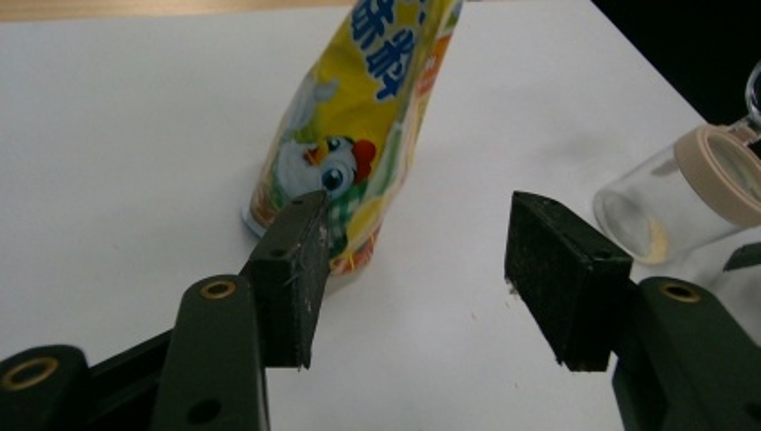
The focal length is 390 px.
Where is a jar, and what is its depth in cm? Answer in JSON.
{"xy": [682, 193], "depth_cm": 27.5}
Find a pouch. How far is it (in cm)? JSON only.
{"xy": [363, 135], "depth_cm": 14.8}
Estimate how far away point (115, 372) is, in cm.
6.3
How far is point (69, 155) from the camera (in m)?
0.194
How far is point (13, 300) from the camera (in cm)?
15.8
